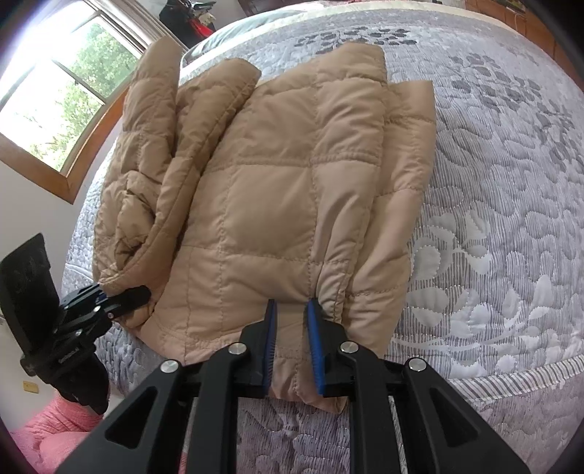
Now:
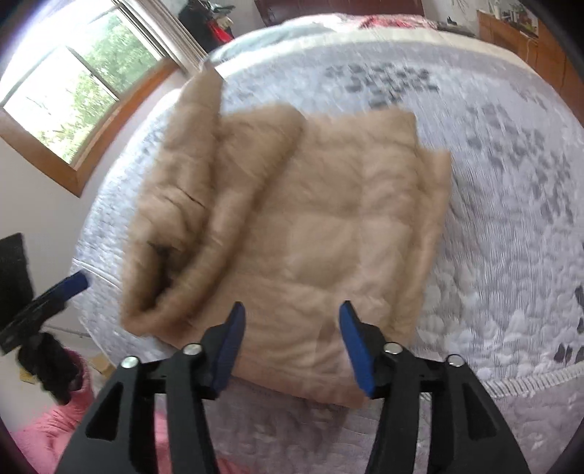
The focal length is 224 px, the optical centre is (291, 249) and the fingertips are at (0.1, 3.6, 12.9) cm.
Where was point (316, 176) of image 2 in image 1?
[262, 124]
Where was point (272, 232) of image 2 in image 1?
[212, 194]
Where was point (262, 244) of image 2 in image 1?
[201, 208]
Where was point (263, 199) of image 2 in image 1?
[208, 161]
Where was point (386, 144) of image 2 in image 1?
[345, 78]
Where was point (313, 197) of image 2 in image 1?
[257, 147]
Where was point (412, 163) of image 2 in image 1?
[376, 93]
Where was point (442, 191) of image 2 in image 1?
[422, 123]
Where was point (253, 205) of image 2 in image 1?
[199, 170]
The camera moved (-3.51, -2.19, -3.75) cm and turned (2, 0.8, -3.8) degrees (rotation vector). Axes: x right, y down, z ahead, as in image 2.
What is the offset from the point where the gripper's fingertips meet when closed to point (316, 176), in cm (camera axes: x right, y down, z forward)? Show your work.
Match in image 1: (262, 124)
Lens distortion: large, but it has little effect on this depth
Corrected for the turn = (262, 124) rotated by (-2, -0.8, 3.8) degrees = (267, 132)
Parallax in x = 267 - 316 = -49 px
Pixels from centre = 267 - 291 = -24 px
Depth = (focal length * move right - pixels from centre * move ahead) / parallax = (224 * (-3.51) - (-24) * (-3.75)) / (-49) = (-786.24 - 90) / (-49) = -876.24 / (-49) = 17.9 cm
Right of the camera ~ 2.1 cm
Down from the camera ~ -6.0 cm
From the fingertips = (right, down, depth) - fingertips = (2.1, -6.0, 17.9) - (0.1, 3.6, 12.9) = (2.0, -9.6, 5.0) cm
If I closed now, would that point be between the fingertips? no
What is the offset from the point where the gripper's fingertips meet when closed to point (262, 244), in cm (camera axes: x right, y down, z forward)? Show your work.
Match in image 1: (201, 208)
Lens distortion: too large to triangulate
Estimated depth ~ 17.3 cm
Right of the camera = (x - centre x) * depth / focal length = (262 - 291) * 17.3 / 224 = -2.2 cm
Down from the camera = (y - centre y) * depth / focal length = (244 - 249) * 17.3 / 224 = -0.4 cm
From the fingertips = (right, down, depth) - fingertips = (-2.2, -0.4, 17.3) - (0.1, 3.6, 12.9) = (-2.3, -4.0, 4.4) cm
If I closed now, would that point be between the fingertips? no
